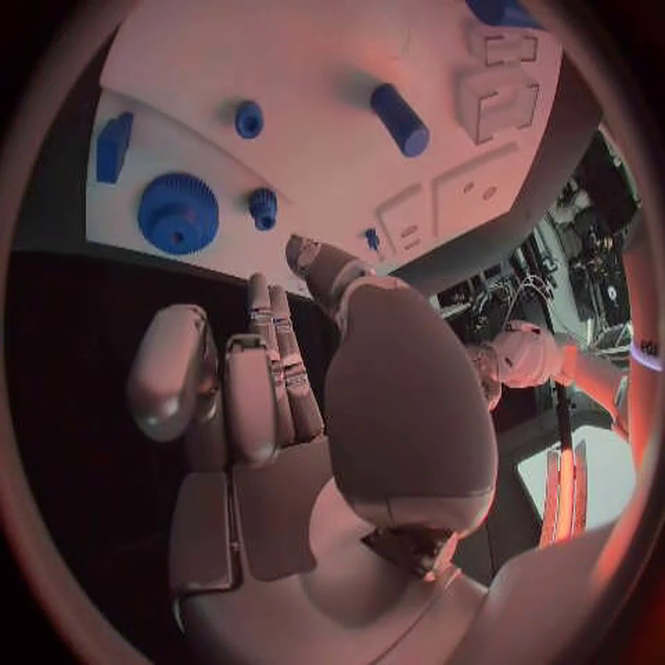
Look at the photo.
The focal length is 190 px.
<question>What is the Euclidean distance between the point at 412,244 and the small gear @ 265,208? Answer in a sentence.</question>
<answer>They're about 210 mm apart.</answer>
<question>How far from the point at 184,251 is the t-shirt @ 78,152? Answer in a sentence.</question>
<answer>I can't spot any t-shirt.</answer>
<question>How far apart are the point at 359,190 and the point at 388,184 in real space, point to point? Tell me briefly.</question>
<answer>Straight line: 28 mm.</answer>
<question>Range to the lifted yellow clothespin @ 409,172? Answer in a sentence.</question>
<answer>No lifted yellow clothespin in view, so I can't say.</answer>
